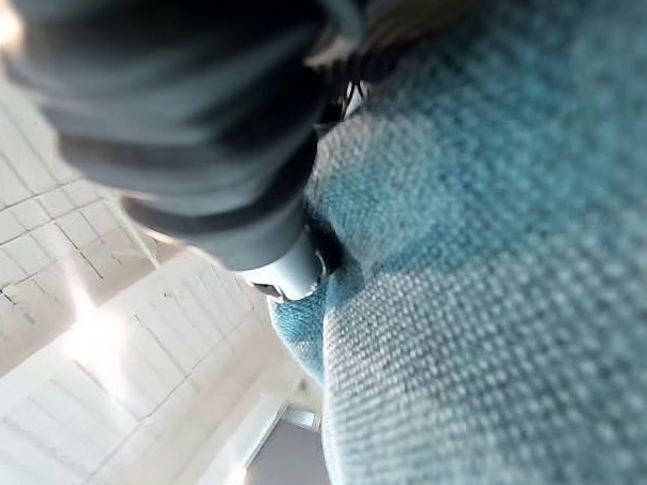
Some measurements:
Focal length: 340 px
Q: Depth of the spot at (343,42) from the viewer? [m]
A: 0.065 metres
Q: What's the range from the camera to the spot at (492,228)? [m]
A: 0.068 metres
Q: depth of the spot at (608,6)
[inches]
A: 2.0 inches
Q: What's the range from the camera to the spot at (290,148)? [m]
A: 0.067 metres
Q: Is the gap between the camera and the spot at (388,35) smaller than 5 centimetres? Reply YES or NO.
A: NO
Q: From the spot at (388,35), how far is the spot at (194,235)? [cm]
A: 5.8 centimetres
